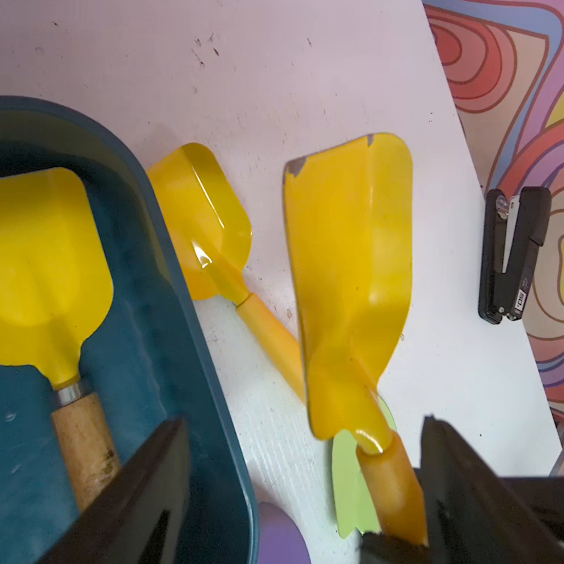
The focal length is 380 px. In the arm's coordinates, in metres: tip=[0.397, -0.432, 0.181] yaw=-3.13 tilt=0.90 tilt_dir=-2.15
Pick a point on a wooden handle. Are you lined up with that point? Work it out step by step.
Wooden handle: pixel (82, 432)
Where the gripper would land if it went straight down: (146, 376)
Error right in the picture: about -0.032 m
Error up in the picture: about -0.020 m
Picture right, in the arm's axes = (cos(yaw), sin(yaw)) = (cos(-3.13), sin(-3.13)) = (-1.000, -0.012)
Picture up, in the arm's axes = (-sin(yaw), cos(yaw)) = (0.012, -1.000)
Move = error right * picture right + error up * picture up = -0.032 * (-1.000, -0.012) + (-0.020) * (0.012, -1.000) = (0.032, 0.020) m
Target = tip + move = (0.397, -0.432) + (0.032, 0.020) = (0.429, -0.412) m
Distance to move = sqrt(0.032^2 + 0.020^2) = 0.038 m
Lined up (within 0.02 m)? 0.038 >= 0.02, so no
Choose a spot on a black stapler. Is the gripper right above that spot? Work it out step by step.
Black stapler: pixel (520, 215)
Where the gripper would land if it went straight down: (146, 376)
Error right in the picture: about 0.389 m
Error up in the picture: about 0.141 m
Picture right, in the arm's axes = (cos(yaw), sin(yaw)) = (cos(-3.13), sin(-3.13)) = (-1.000, -0.012)
Picture up, in the arm's axes = (-sin(yaw), cos(yaw)) = (0.012, -1.000)
Move = error right * picture right + error up * picture up = 0.389 * (-1.000, -0.012) + 0.141 * (0.012, -1.000) = (-0.387, -0.146) m
Target = tip + move = (0.397, -0.432) + (-0.387, -0.146) = (0.010, -0.578) m
Distance to move = sqrt((-0.387)^2 + (-0.146)^2) = 0.414 m
Lined up (within 0.02 m)? 0.414 >= 0.02, so no
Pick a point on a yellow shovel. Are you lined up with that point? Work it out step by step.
Yellow shovel: pixel (7, 236)
Where the gripper would land if it went straight down: (146, 376)
Error right in the picture: about -0.073 m
Error up in the picture: about 0.066 m
Picture right, in the arm's axes = (cos(yaw), sin(yaw)) = (cos(-3.13), sin(-3.13)) = (-1.000, -0.012)
Picture up, in the arm's axes = (-sin(yaw), cos(yaw)) = (0.012, -1.000)
Move = error right * picture right + error up * picture up = -0.073 * (-1.000, -0.012) + 0.066 * (0.012, -1.000) = (0.074, -0.065) m
Target = tip + move = (0.397, -0.432) + (0.074, -0.065) = (0.471, -0.497) m
Distance to move = sqrt(0.074^2 + (-0.065)^2) = 0.098 m
Lined up (within 0.02 m)? 0.098 >= 0.02, so no
